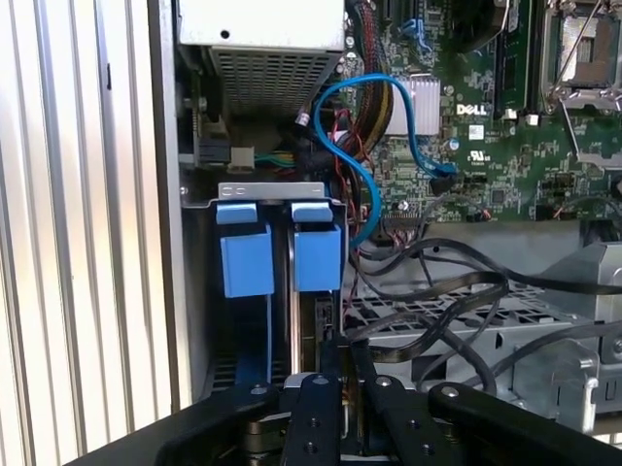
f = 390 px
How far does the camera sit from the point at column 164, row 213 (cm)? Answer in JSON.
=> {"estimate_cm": 14.6}
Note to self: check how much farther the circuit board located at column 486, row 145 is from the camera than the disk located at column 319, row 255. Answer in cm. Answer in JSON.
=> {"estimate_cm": 15.2}
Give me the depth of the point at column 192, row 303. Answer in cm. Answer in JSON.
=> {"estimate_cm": 17.1}
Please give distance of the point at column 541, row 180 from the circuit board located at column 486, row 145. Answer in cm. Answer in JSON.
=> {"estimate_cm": 6.3}
